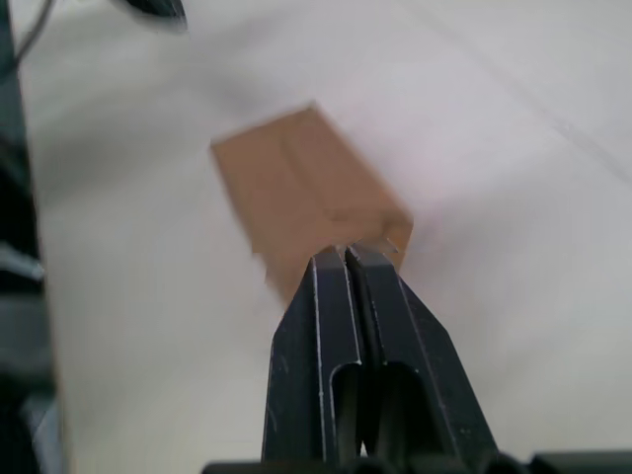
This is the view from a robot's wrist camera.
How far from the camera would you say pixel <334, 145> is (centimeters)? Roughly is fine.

20 cm

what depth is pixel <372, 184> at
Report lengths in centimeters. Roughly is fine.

18 cm

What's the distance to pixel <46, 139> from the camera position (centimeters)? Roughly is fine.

33 cm

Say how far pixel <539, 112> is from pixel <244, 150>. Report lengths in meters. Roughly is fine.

0.24 m

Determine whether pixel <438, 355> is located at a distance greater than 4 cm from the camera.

Yes

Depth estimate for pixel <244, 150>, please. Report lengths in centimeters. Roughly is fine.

20 cm

